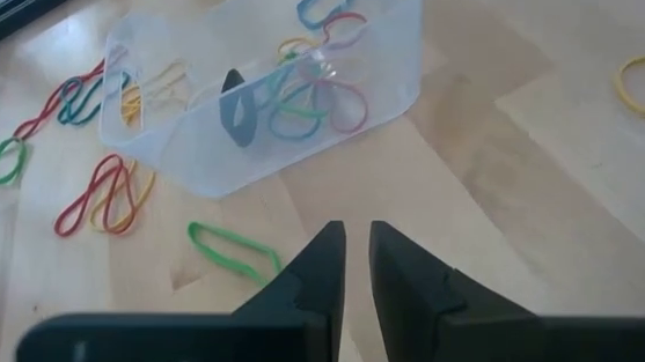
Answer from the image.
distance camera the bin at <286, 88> 20.3 centimetres
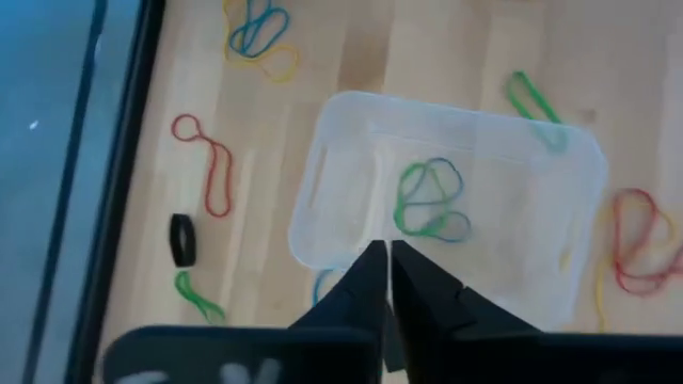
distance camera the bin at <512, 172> 30.3 centimetres
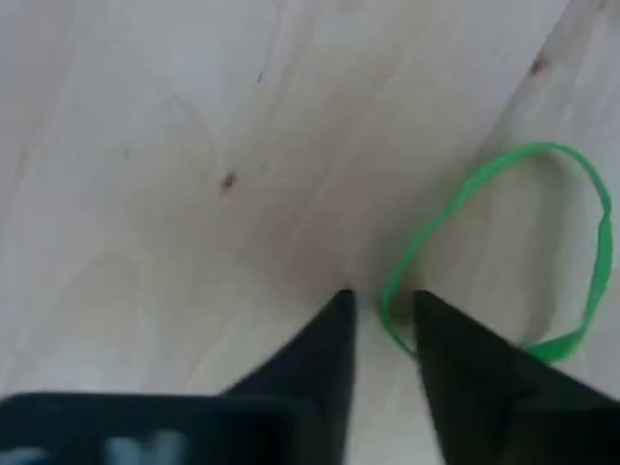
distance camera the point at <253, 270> 10.1 centimetres
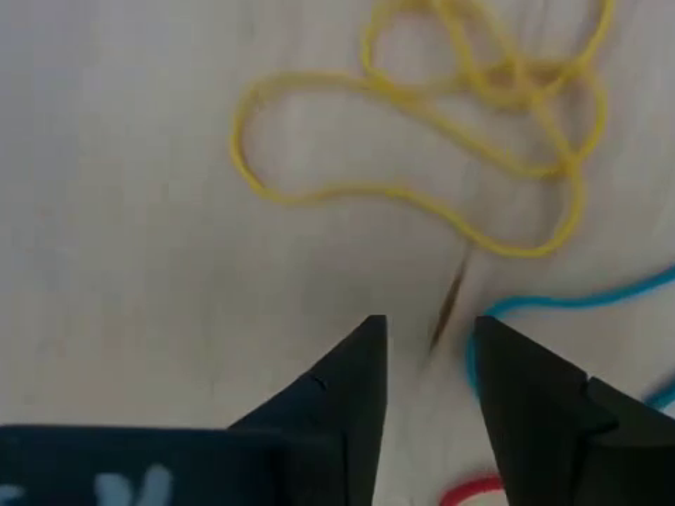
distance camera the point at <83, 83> 10.9 centimetres
